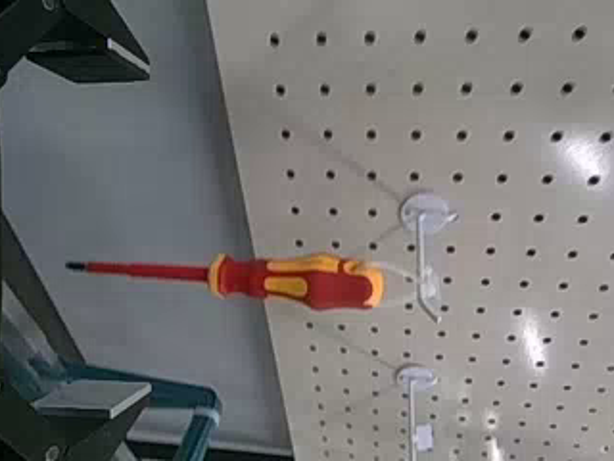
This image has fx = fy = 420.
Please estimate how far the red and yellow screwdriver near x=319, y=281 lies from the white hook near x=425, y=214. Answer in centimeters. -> 10.4 cm.
